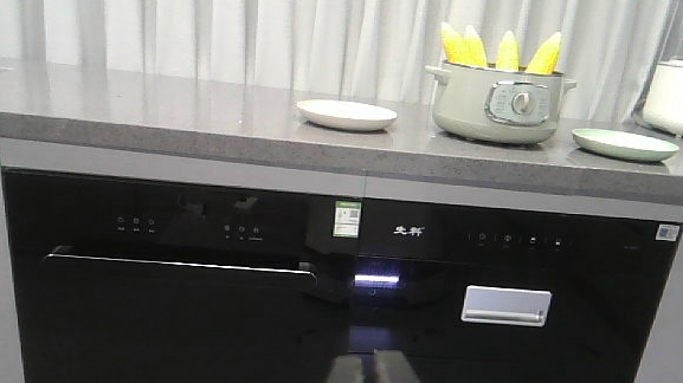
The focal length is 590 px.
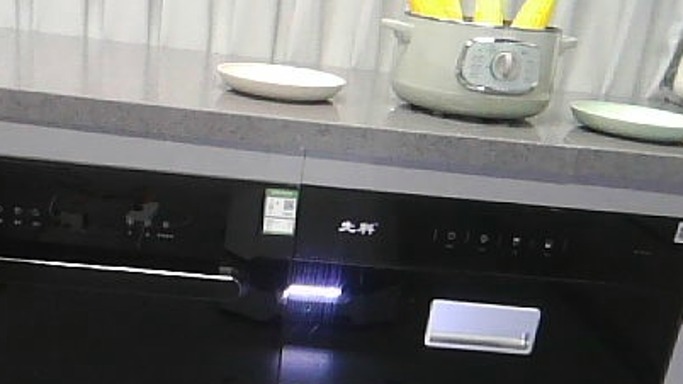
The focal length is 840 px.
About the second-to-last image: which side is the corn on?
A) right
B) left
A

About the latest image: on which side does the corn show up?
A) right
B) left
A

